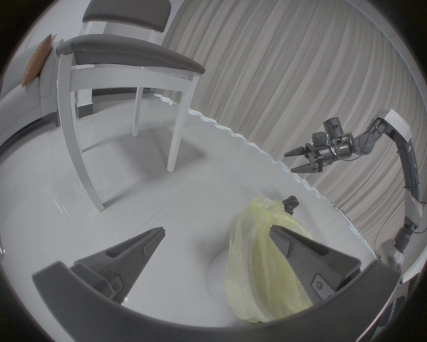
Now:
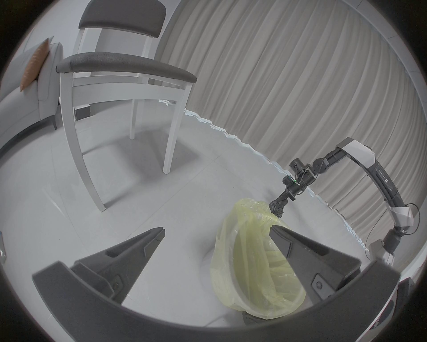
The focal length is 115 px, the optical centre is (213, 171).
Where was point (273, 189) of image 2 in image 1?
[280, 189]
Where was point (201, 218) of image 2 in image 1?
[208, 219]
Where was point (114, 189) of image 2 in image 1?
[115, 187]
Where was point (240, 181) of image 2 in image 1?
[246, 180]
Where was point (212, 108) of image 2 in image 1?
[217, 107]
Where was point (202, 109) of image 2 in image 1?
[207, 108]
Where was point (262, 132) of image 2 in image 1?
[268, 131]
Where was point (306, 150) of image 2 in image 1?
hidden
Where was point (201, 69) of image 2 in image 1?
[205, 66]
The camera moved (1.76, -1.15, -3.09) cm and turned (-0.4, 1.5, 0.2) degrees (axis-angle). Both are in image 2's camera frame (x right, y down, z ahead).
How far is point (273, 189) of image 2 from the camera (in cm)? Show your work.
Match in image 1: (280, 189)
Lens distortion: too large to triangulate
Depth ≈ 86.5 cm
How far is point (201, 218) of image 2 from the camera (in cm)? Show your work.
Match in image 1: (208, 219)
Lens distortion: small
With the camera's turn undone = (208, 219) rotated by (0.4, -1.5, -0.2) degrees = (205, 218)
Disparity in x = 205 - 201 = 4 px, too small to triangulate
Depth ≈ 45.9 cm
